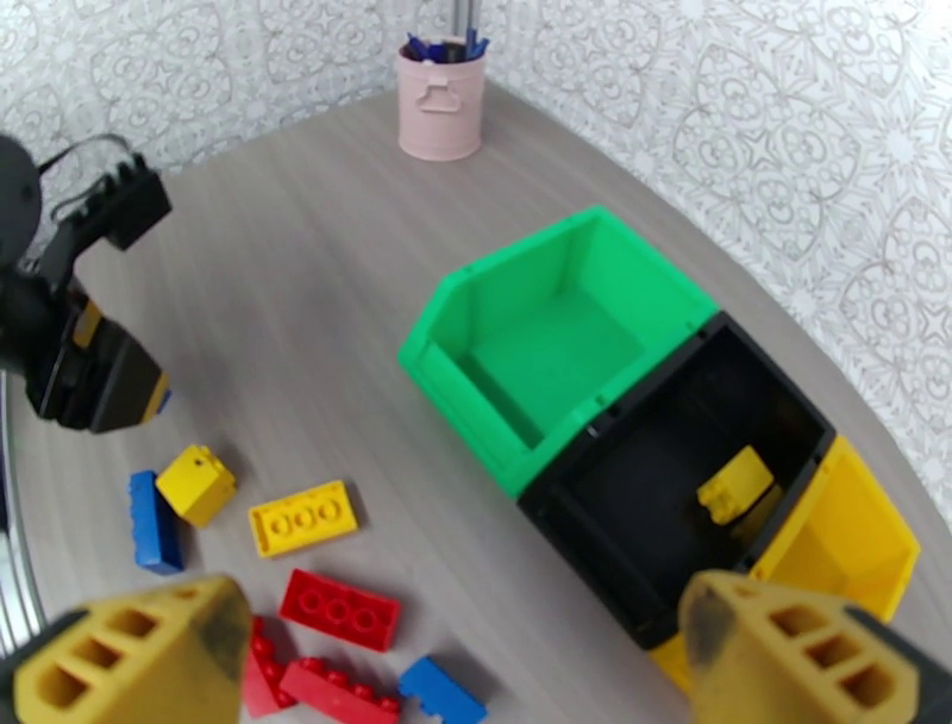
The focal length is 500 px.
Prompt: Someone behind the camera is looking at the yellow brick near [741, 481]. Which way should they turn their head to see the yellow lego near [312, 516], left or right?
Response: left

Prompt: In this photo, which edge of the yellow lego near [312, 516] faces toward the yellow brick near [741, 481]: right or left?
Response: right

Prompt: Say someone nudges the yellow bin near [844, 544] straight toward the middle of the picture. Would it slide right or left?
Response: left

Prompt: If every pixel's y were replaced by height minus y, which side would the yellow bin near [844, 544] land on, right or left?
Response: right

